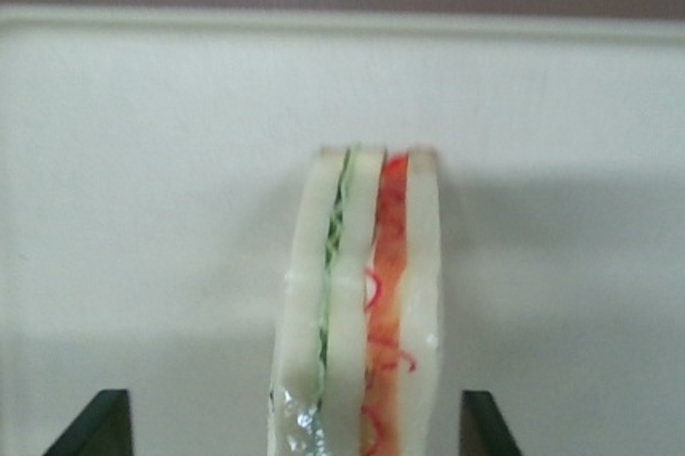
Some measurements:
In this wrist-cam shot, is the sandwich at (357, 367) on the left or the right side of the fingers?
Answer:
Right
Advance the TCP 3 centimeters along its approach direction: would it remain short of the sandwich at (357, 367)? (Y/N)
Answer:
N
